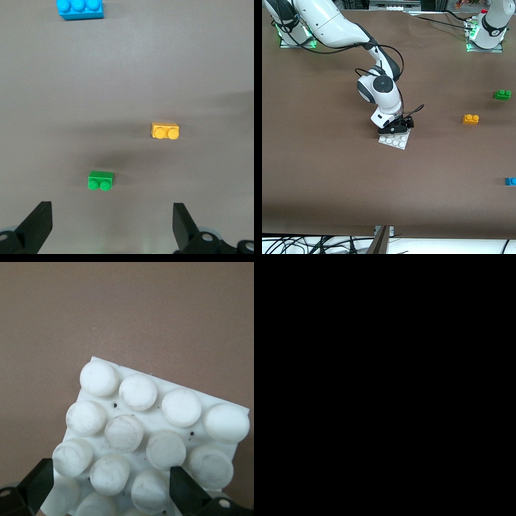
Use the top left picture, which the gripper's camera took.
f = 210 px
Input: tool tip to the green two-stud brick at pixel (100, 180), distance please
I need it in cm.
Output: 37.8
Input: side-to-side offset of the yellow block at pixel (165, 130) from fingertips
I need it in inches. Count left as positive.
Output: -4.1
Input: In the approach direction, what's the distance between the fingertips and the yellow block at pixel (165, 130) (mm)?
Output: 334
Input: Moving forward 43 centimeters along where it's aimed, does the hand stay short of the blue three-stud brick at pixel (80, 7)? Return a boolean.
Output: false
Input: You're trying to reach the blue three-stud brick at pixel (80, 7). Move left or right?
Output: left
